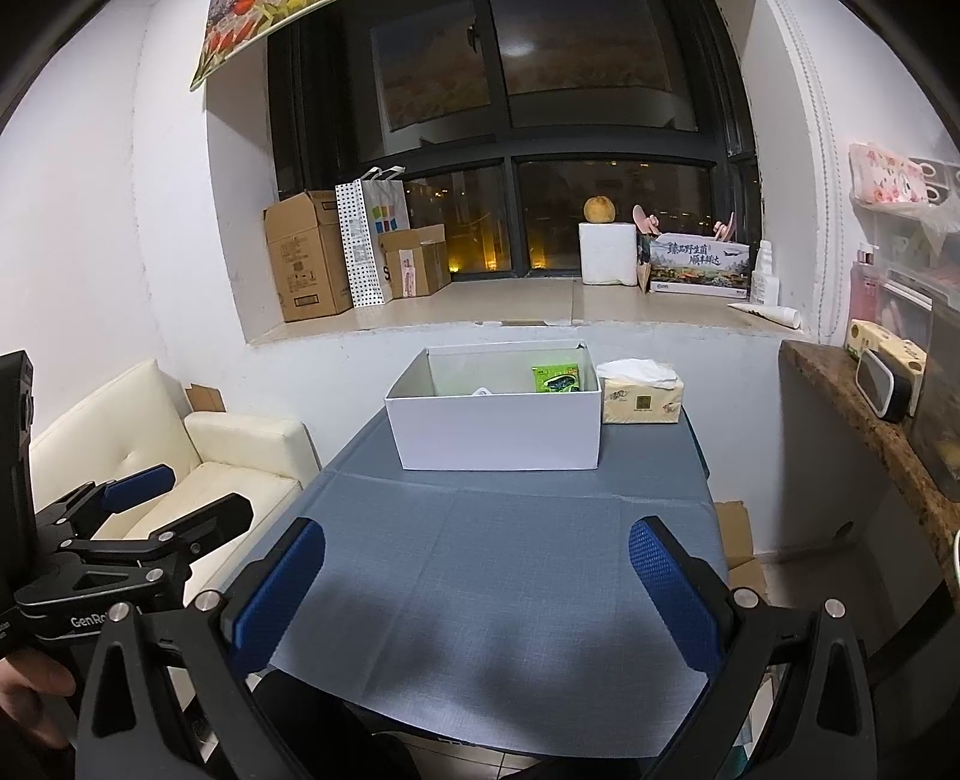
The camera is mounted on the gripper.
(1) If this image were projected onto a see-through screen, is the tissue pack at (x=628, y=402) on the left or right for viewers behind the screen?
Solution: left
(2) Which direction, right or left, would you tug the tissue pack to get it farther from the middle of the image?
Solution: right
